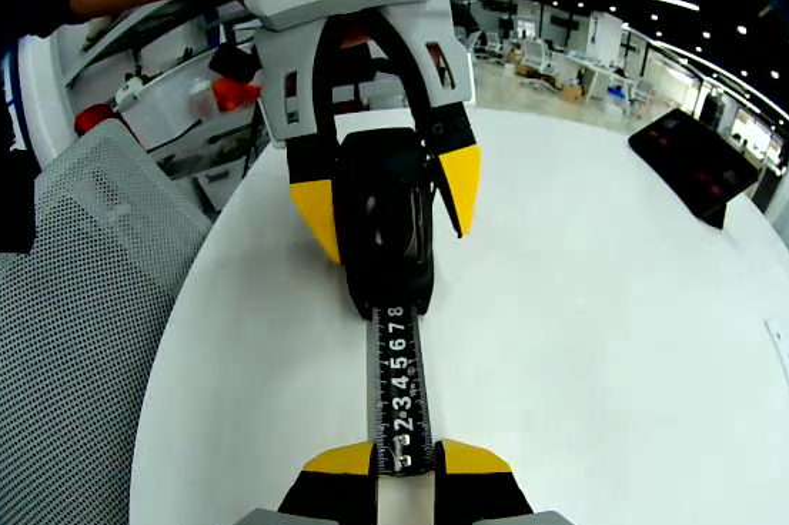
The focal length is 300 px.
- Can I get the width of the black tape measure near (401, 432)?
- 2.3 centimetres.
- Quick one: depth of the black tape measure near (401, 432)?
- 11.8 centimetres.
